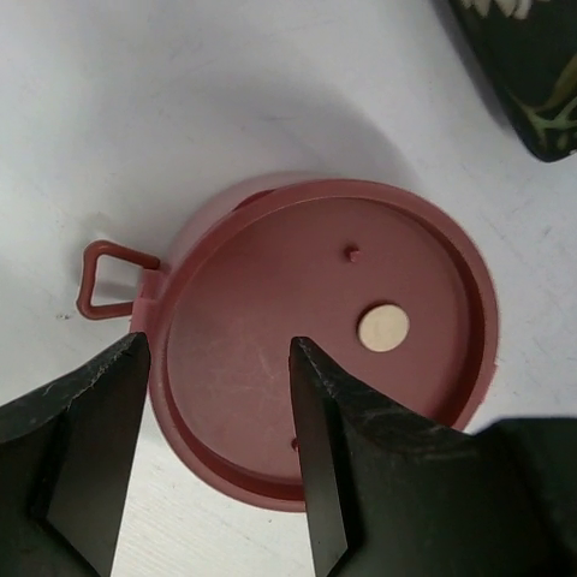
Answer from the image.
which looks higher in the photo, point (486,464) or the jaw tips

the jaw tips

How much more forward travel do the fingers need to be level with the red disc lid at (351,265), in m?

0.045 m

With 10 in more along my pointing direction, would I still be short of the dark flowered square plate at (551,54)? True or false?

false

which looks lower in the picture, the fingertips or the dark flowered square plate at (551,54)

the fingertips

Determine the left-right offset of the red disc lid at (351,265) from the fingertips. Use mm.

51 mm right

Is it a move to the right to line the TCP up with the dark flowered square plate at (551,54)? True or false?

true

